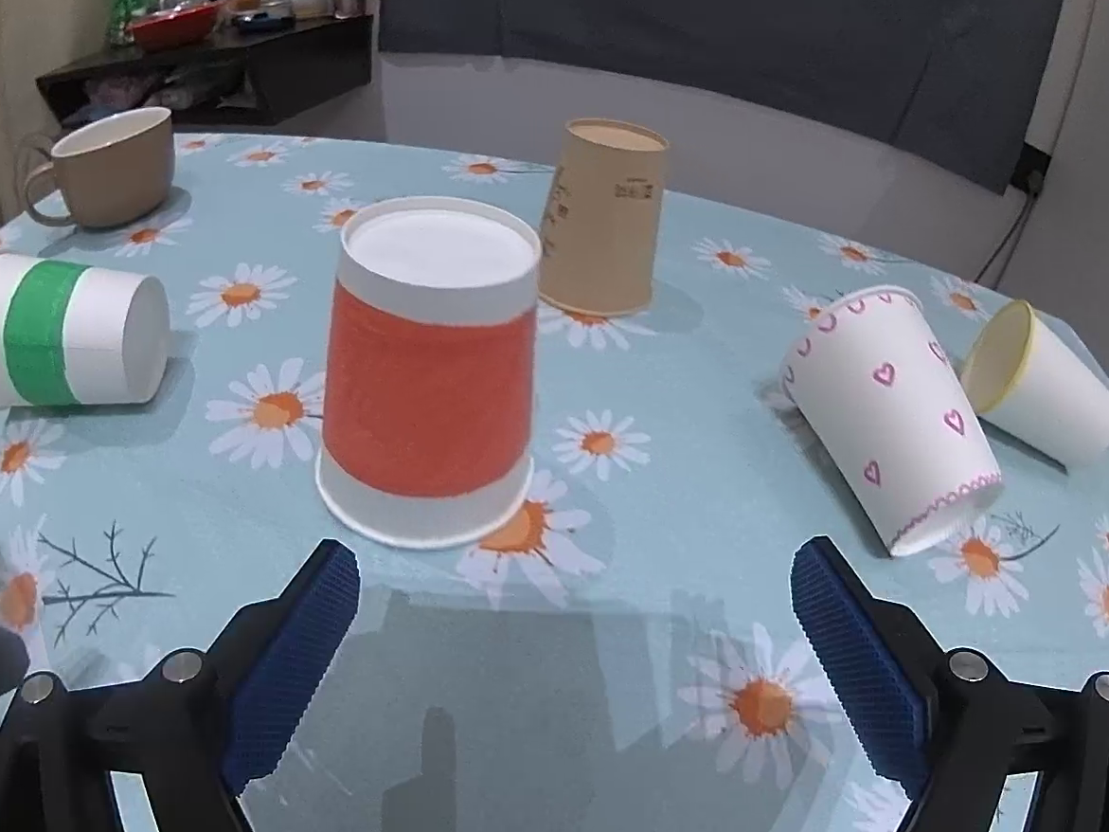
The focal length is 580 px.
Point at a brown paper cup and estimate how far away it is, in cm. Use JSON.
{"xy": [603, 208], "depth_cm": 26.3}
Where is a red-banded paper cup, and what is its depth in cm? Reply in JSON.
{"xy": [424, 460], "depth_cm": 15.9}
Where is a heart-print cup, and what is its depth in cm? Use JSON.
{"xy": [871, 378], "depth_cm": 19.6}
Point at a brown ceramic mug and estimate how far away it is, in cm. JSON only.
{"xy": [114, 169], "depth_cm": 28.4}
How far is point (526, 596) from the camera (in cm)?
17.2
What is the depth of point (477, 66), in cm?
88.5
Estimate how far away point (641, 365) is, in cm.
26.9
